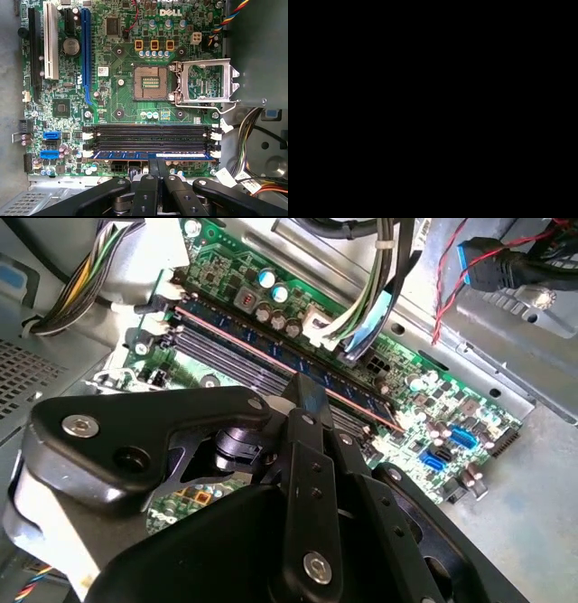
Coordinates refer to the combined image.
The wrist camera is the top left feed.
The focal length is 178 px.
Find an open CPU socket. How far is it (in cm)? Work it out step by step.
Pixel: (152, 83)
Endpoints: (150, 66), (150, 100)
Size in the image = 100 - 66 = 34 px
True size: about 4.1 cm
Distance from the camera = focal length * true size / size in the image = 178 * 4.1 / 34 = 21.5 cm
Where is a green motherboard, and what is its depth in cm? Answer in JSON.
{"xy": [122, 103], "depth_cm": 21.9}
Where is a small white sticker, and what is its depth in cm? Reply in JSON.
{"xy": [102, 70], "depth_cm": 21.6}
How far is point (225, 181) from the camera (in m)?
0.194
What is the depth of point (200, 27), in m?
0.212
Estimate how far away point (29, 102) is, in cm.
22.1
